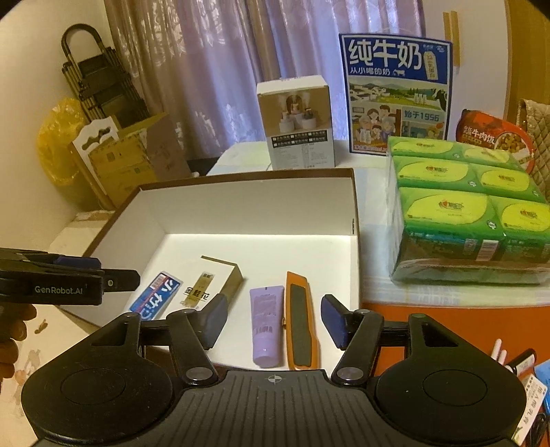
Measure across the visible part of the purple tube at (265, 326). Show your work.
True span ≈ 3.7 cm
Opposite edges: (251, 327), (283, 326)
Span in the image = sqrt((283 - 251)^2 + (327 - 326)^2) = 32 px
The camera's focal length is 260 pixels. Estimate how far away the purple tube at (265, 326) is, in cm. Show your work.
Distance from the camera = focal length * true span / span in the image = 260 * 3.7 / 32 = 30.1 cm
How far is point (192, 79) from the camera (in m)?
1.341
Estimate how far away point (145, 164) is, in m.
0.983
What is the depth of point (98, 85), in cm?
116.5
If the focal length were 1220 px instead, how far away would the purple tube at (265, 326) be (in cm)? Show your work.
Distance from the camera = focal length * true span / span in the image = 1220 * 3.7 / 32 = 141.1 cm
